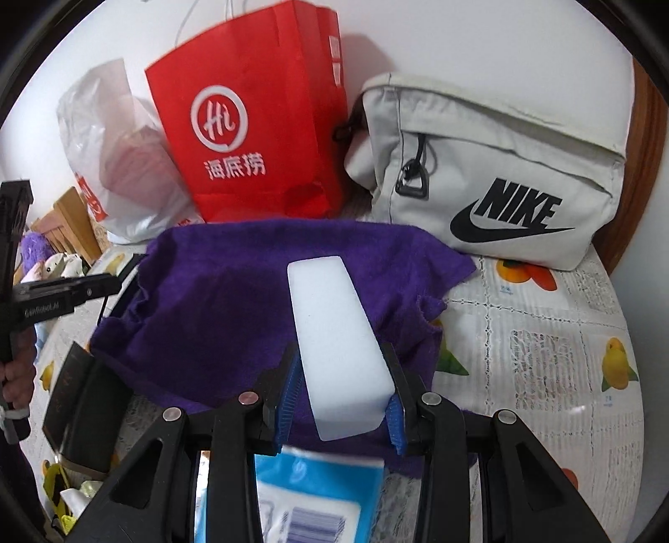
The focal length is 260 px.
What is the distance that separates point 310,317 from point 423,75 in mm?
337

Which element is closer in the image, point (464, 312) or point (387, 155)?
point (464, 312)

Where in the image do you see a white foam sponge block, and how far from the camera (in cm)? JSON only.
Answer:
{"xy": [339, 334], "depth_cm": 10.2}

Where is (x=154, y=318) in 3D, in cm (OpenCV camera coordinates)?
(-21.3, 4.0, 23.7)

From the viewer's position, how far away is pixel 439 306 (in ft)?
0.58

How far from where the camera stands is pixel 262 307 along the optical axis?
0.775 ft

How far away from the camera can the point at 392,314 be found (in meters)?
0.21

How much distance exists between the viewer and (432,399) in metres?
0.07

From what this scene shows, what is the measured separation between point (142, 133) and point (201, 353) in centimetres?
36.7

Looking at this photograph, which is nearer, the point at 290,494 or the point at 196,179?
the point at 290,494

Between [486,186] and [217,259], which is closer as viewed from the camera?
[486,186]

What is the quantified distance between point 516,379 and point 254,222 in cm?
30.4

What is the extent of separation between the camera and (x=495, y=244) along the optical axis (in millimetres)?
228

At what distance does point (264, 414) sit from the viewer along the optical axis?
0.226 feet

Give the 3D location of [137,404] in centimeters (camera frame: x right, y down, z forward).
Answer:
(-19.9, 11.9, 17.4)

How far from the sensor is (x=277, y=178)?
27.0cm

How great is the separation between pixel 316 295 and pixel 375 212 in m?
0.19

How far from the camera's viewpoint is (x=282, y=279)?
0.26m
